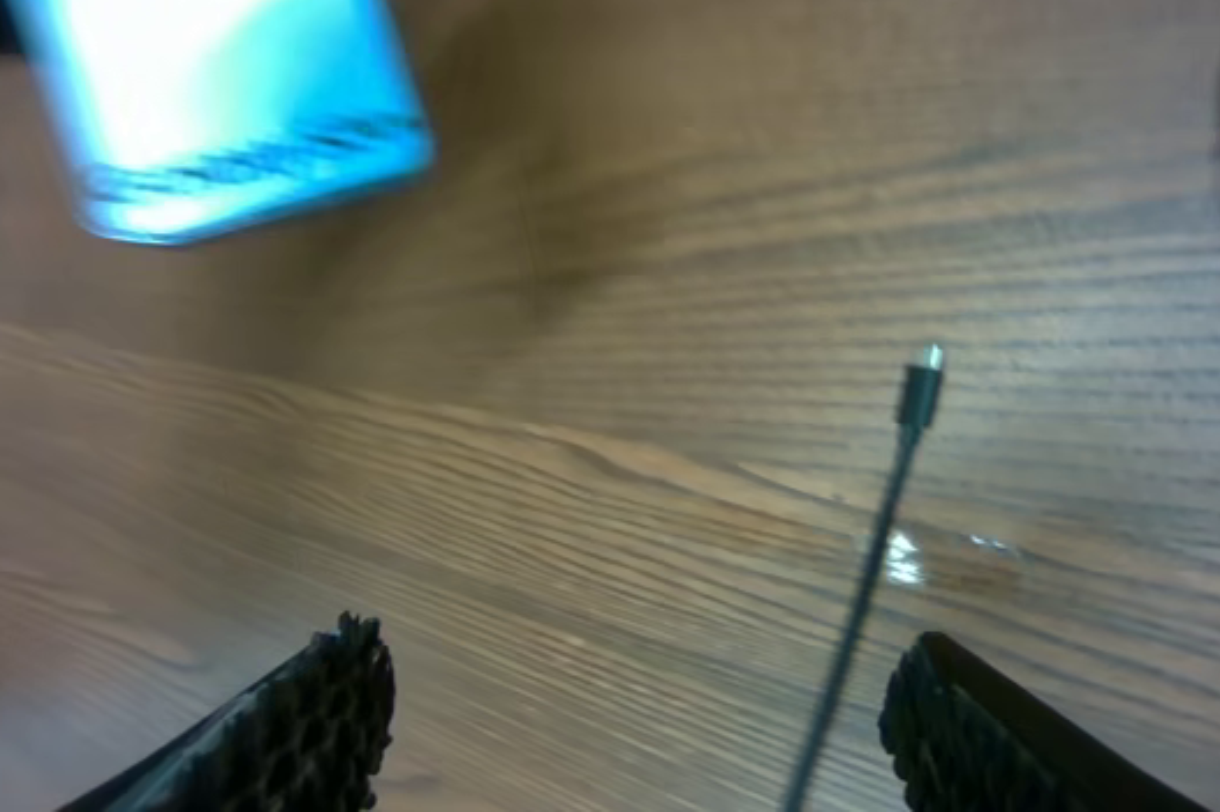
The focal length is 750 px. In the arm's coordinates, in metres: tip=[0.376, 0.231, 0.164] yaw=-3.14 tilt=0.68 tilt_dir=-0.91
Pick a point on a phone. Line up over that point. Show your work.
Phone: pixel (234, 105)
Going straight down, the gripper lands at: (894, 540)
Error right in the image ≈ -0.122 m
Error up in the image ≈ 0.109 m
Image right, in the arm's axes = (cos(yaw), sin(yaw)) = (cos(-3.14), sin(-3.14)) = (-1.000, -0.002)
Image up, in the arm's axes = (-sin(yaw), cos(yaw)) = (0.002, -1.000)
Move = error right * image right + error up * image up = -0.122 * (-1.000, -0.002) + 0.109 * (0.002, -1.000) = (0.122, -0.109) m
New position = tip + move = (0.376, 0.231) + (0.122, -0.109) = (0.498, 0.122) m
Distance to move = sqrt(0.122^2 + (-0.109)^2) = 0.164 m
Already lined up (within 0.02 m)? 0.164 >= 0.02, so no
